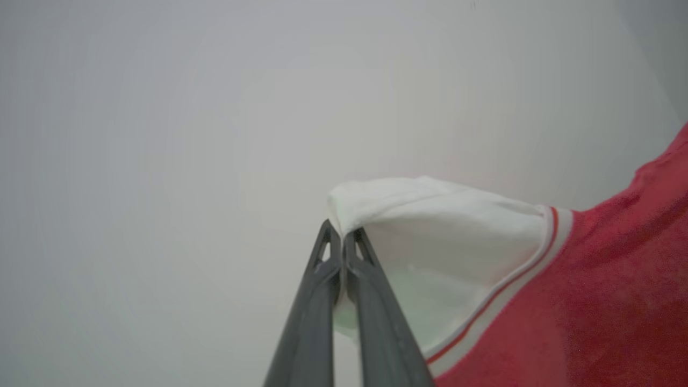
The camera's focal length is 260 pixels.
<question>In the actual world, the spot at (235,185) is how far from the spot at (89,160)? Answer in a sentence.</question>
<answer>The actual distance between the spot at (235,185) and the spot at (89,160) is close to 182 mm.</answer>
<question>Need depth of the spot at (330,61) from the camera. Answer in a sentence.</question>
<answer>From the lens, the spot at (330,61) is about 358 mm away.</answer>
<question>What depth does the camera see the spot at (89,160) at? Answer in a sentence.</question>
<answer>The spot at (89,160) has a depth from the camera of 318 mm.</answer>
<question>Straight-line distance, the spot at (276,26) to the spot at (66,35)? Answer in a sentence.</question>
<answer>The direct distance between the spot at (276,26) and the spot at (66,35) works out to 276 mm.</answer>
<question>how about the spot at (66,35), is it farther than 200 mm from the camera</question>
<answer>yep</answer>
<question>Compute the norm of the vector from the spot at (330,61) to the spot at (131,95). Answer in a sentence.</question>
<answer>The segment joining the spot at (330,61) and the spot at (131,95) has a length of 260 mm.</answer>
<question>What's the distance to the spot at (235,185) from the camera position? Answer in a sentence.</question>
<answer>The distance between the camera and the spot at (235,185) comes out to 341 mm.</answer>
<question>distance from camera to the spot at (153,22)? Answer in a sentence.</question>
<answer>The depth at the spot at (153,22) is 337 mm.</answer>
